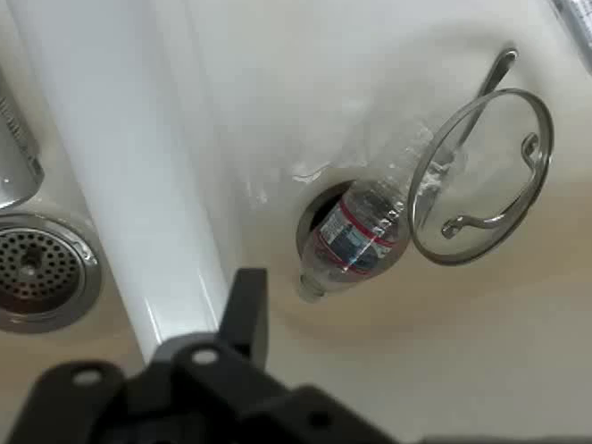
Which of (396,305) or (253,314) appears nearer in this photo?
(253,314)

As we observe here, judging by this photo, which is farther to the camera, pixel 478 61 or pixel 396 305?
pixel 396 305

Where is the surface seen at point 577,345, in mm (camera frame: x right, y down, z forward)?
(217, 95, 499)

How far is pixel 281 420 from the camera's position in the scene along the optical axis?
90 millimetres

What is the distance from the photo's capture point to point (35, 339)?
570 millimetres

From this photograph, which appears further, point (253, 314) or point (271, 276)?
point (271, 276)

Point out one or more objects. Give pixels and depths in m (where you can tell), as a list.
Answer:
- blue label [358,237]: 0.498 m
- glass lid [482,190]

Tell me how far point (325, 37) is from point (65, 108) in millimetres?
211

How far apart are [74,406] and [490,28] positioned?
415 mm

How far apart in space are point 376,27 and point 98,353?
0.363 m

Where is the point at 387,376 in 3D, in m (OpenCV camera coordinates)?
(0.072, 0.121, 0.512)

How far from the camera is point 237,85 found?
1.452 ft

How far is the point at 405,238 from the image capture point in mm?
512

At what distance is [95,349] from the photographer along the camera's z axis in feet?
1.901

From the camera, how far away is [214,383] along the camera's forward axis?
4.26 inches

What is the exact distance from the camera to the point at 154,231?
0.311m

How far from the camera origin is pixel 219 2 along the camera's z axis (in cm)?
41.3

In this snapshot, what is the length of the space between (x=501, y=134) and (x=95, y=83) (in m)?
0.324
